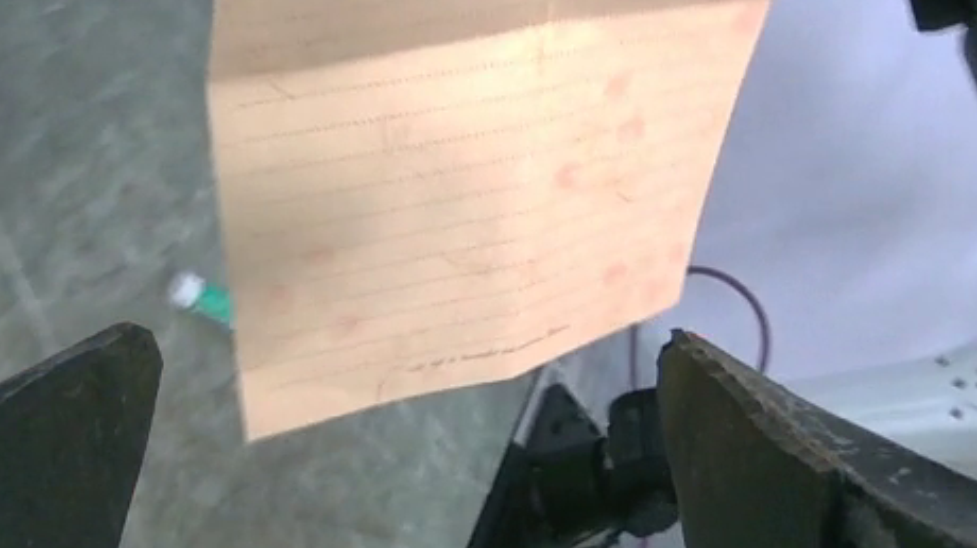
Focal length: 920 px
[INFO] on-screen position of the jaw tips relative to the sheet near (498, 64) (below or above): below
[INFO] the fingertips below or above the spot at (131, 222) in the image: below
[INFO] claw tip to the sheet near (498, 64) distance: 70 millimeters
